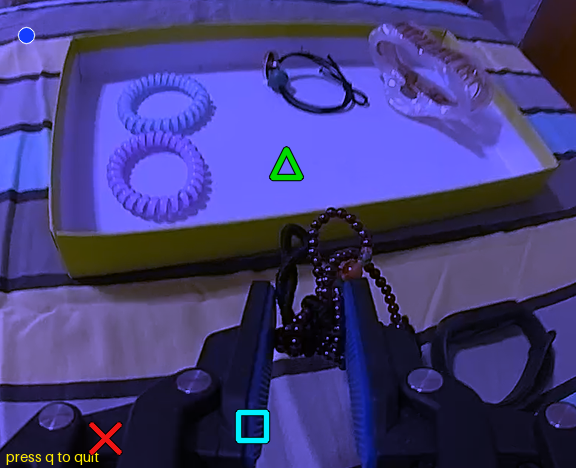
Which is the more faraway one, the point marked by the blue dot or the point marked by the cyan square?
point marked by the blue dot
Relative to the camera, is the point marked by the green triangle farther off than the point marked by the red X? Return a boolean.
True
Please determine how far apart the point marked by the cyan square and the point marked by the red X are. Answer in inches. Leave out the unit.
1.0
